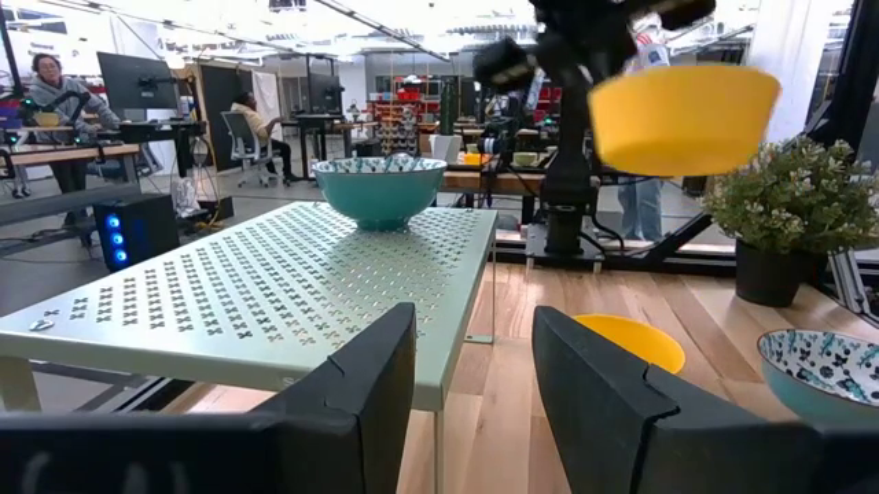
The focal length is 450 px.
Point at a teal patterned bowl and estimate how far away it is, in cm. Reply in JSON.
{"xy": [381, 190], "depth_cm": 37.0}
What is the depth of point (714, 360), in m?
0.48
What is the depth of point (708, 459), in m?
0.05
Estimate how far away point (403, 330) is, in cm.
8.9
